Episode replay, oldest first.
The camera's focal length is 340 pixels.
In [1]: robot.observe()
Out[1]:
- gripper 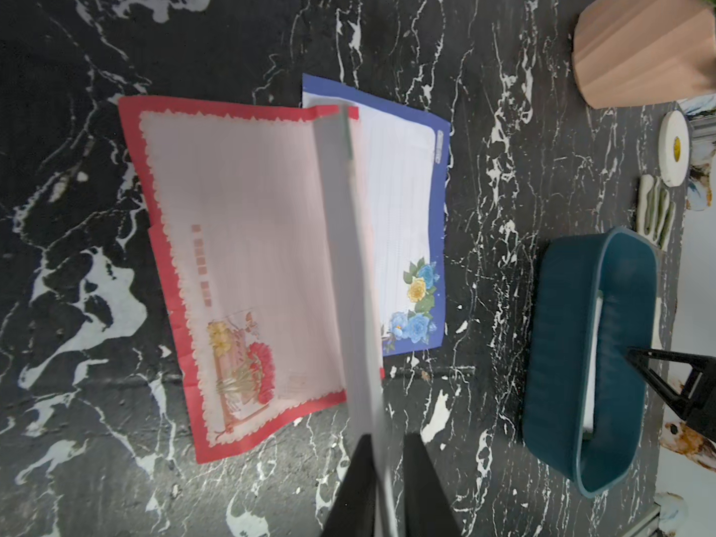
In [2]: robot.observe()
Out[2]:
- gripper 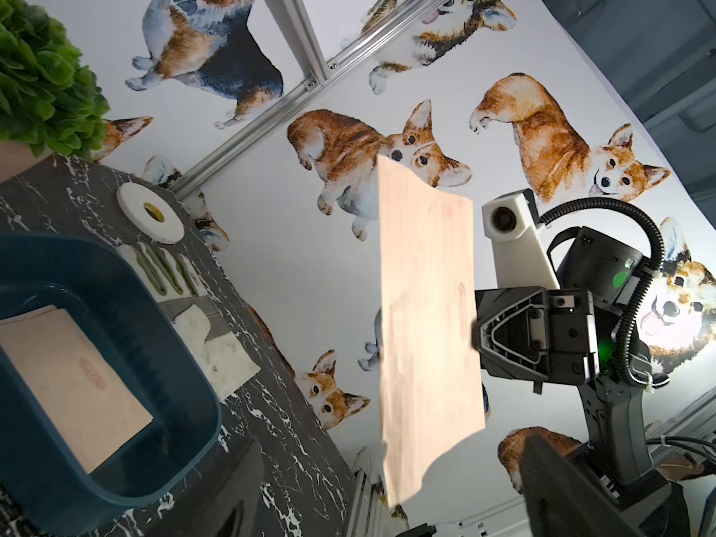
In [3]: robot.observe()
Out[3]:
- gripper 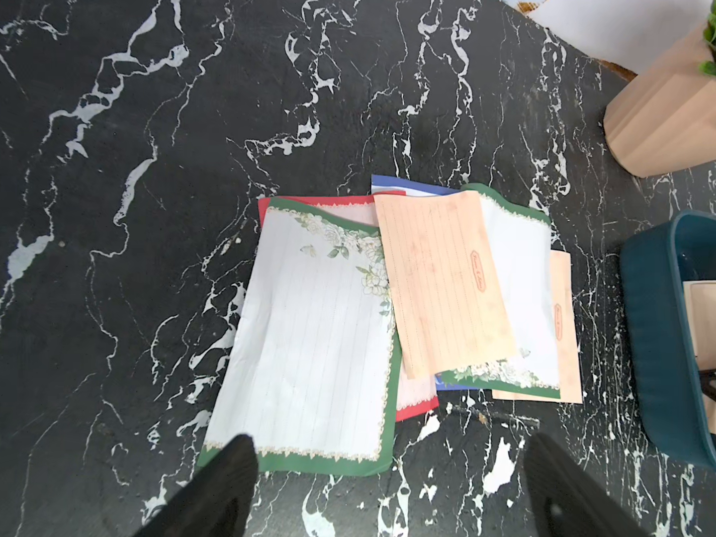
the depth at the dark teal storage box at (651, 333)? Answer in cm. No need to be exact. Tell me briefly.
It's 30 cm away.

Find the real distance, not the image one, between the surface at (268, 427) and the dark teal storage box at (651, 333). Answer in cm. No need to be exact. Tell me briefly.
35 cm or so.

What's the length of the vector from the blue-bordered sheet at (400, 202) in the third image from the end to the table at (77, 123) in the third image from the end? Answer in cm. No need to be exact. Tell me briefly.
approx 17 cm

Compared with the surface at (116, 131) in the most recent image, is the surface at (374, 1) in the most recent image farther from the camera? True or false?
true

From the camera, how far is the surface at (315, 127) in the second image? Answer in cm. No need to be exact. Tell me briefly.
Around 80 cm.

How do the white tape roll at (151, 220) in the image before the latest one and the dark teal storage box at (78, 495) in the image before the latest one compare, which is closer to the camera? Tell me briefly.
The dark teal storage box, by the look of it.

